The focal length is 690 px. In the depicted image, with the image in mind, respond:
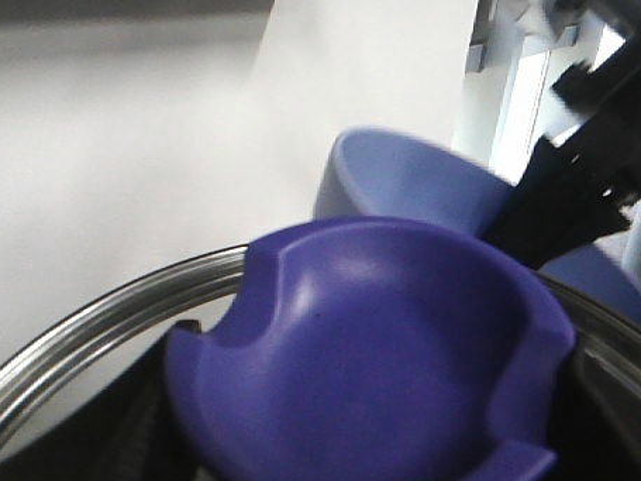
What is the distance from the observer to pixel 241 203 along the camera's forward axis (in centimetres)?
54.4

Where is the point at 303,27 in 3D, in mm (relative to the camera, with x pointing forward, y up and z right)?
(531, 166, -14)

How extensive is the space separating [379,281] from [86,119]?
322 mm

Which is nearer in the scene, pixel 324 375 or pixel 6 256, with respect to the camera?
pixel 324 375

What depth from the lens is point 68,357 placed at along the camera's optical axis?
0.528ft

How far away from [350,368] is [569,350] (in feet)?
0.107

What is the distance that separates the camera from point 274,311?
0.360 ft

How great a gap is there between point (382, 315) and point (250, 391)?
0.086 ft

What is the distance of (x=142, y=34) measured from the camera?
40.9 centimetres

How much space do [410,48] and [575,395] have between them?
63.0cm

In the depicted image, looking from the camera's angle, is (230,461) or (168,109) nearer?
(230,461)

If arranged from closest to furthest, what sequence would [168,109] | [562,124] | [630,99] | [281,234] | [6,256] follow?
[281,234], [630,99], [562,124], [6,256], [168,109]

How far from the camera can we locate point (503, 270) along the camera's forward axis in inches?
4.45

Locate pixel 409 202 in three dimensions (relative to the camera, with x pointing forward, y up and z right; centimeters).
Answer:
(32.6, 1.8, 4.2)

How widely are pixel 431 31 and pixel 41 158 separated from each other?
456 mm

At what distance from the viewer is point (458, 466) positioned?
95mm

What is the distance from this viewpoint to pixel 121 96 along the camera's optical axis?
1.353 feet

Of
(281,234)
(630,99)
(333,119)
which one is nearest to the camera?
(281,234)

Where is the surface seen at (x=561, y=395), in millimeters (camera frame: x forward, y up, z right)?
(98, -22, 34)

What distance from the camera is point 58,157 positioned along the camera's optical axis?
0.391 meters

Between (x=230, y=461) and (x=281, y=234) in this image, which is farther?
(x=281, y=234)

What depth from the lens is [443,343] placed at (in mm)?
111
